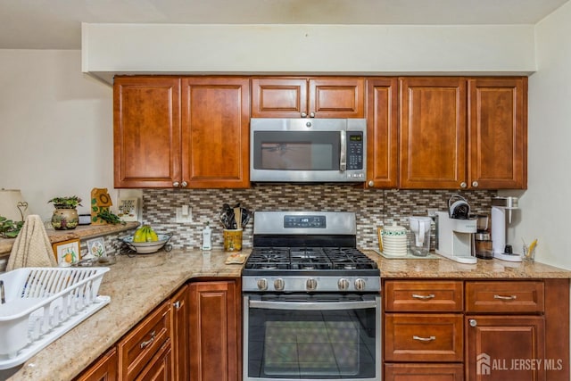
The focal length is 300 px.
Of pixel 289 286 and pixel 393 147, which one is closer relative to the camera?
pixel 289 286

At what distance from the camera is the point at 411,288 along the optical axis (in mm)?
1730

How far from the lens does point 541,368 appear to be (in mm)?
1707

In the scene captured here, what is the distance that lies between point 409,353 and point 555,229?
3.81ft

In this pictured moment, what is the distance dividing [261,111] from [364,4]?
869 mm

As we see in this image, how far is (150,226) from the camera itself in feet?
7.82

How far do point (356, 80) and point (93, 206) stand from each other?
2.02 meters

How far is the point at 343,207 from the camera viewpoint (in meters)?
2.36

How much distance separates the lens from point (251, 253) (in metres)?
2.10

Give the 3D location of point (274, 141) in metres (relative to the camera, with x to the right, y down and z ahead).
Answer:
(-0.07, -0.32, 1.98)

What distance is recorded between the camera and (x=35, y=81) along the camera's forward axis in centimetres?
235

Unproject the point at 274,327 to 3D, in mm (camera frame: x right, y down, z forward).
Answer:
(-63, 770, 1716)

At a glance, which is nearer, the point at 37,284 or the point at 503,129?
the point at 37,284

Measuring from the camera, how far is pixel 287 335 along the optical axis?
171 centimetres

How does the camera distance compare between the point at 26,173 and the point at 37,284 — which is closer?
the point at 37,284

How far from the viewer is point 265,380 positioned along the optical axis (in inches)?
67.4

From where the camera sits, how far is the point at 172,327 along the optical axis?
150 centimetres

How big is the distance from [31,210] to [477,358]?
10.4 feet

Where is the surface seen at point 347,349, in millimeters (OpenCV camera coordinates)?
(349, 895, 1714)

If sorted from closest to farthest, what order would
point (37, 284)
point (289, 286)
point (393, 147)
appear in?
point (37, 284) < point (289, 286) < point (393, 147)

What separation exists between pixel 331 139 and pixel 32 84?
7.67 feet

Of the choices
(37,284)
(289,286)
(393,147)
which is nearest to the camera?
(37,284)

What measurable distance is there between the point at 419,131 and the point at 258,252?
1.36 meters
